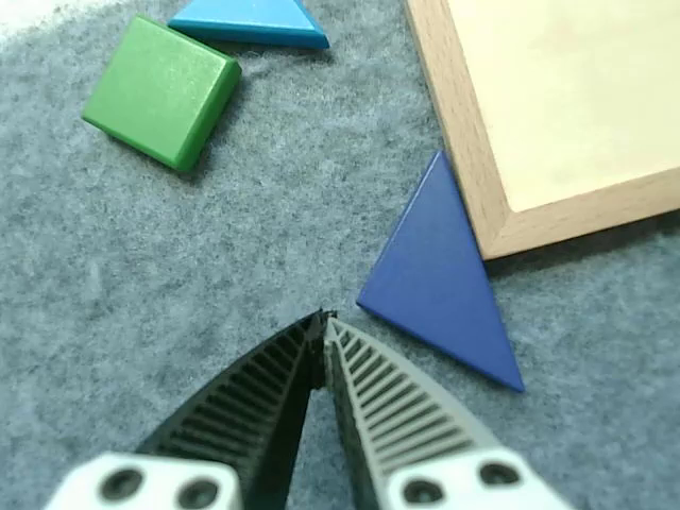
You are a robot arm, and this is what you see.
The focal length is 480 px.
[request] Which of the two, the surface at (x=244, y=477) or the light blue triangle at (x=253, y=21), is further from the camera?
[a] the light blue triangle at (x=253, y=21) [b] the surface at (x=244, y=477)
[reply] [a]
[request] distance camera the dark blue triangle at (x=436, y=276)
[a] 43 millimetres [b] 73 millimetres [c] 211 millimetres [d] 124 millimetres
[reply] [d]
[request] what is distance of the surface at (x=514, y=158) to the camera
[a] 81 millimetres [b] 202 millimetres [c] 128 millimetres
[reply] [c]
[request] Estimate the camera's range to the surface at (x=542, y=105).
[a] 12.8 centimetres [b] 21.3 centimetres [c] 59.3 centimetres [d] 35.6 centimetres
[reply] [a]
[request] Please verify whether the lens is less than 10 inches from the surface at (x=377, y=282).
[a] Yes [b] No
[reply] [a]
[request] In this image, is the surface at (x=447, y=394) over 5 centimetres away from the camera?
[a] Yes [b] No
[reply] [a]
